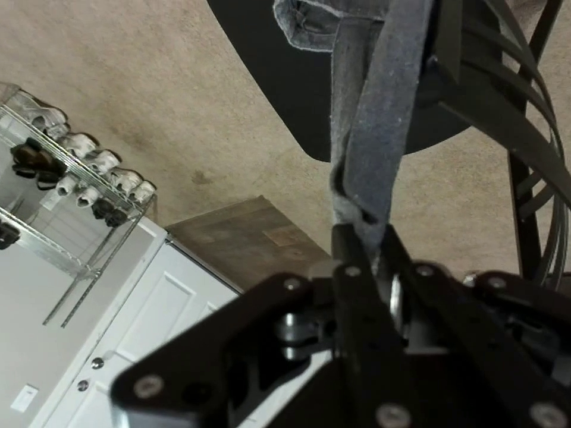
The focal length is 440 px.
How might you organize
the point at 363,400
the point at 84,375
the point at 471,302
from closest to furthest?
the point at 363,400 < the point at 471,302 < the point at 84,375

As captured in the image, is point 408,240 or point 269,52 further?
point 408,240

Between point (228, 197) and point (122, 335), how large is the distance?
1219mm

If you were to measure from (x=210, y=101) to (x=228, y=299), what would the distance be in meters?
1.974

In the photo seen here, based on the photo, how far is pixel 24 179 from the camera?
2.514m

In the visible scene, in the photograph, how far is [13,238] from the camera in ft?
7.525

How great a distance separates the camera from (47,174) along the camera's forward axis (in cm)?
244.9

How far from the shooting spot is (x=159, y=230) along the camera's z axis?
119.21 inches

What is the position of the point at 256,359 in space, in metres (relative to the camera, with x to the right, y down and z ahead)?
(-0.007, 0.037, 0.109)

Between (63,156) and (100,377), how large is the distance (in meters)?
1.326

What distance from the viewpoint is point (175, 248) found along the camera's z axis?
122.40 inches

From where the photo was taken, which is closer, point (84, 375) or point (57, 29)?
point (57, 29)

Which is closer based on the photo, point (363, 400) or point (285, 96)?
point (363, 400)

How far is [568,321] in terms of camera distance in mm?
103

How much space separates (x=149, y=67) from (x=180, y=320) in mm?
1901

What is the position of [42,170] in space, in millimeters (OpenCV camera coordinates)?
(-1349, -243, 2433)

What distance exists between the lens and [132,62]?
1.715 meters

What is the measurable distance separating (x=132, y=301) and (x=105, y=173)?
0.882 m

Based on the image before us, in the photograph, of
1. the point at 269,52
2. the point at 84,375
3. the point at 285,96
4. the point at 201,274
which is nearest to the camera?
the point at 269,52

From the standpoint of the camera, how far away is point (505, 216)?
157.4cm

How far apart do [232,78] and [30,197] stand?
1.638 m

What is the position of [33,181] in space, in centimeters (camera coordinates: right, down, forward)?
(-146.1, -19.1, 253.6)

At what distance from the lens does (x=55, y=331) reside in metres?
2.503
